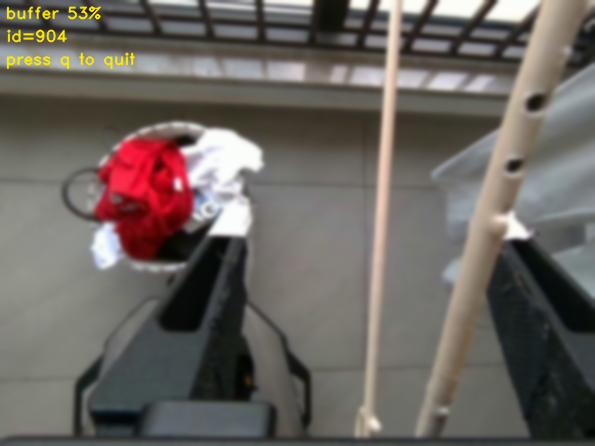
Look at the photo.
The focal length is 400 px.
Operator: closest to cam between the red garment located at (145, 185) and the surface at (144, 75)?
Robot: The red garment located at (145, 185)
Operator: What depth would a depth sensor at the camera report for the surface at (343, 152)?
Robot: 130.9 cm
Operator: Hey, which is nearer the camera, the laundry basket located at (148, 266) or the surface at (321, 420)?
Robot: The laundry basket located at (148, 266)
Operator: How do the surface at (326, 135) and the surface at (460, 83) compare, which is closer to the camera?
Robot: The surface at (460, 83)
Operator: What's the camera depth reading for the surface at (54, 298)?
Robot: 128.7 cm
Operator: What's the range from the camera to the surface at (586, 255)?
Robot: 52.7 cm
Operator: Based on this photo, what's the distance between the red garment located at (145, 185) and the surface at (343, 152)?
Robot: 64.7 cm
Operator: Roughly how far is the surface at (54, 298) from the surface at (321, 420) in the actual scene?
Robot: 90.6 cm
